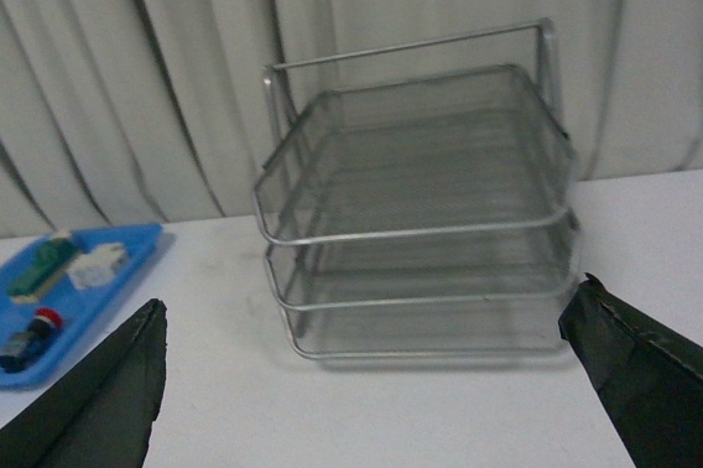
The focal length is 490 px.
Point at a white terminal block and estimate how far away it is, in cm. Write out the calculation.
Position in the image: (97, 268)
Edges: (71, 282), (125, 251)
Apparent span = √((125 − 71)² + (282 − 251)²) = 62 px
Actual span ≈ 8.8 cm
Distance from the camera = focal length × actual span / apparent span = 490 × 8.8 / 62 = 69.5 cm
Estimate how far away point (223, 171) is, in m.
0.786
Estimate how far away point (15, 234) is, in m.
0.956
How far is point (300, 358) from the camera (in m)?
0.511
